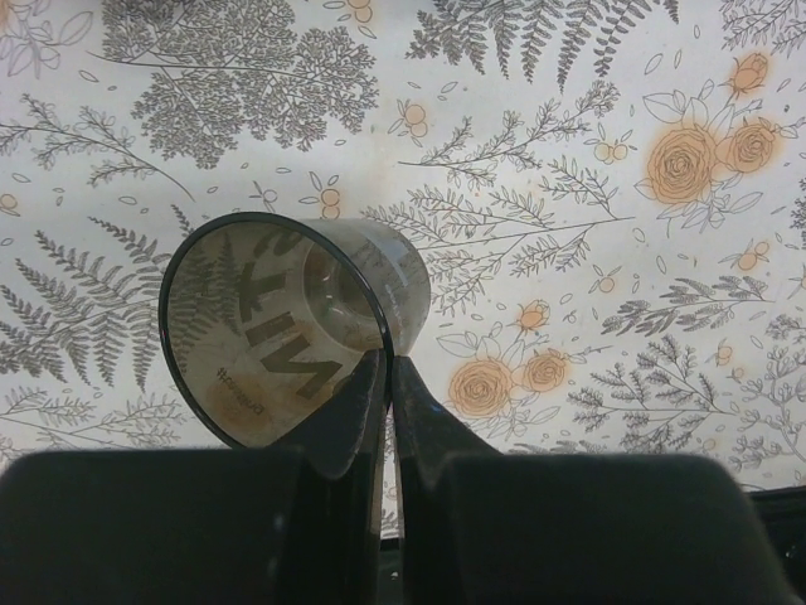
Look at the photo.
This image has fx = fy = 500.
Query: Relative to where the hand is now, is the cup left or right?
Result: left
Query: What advance is still needed to bring the fingertips level with the cup, in m?
Result: 0.056 m
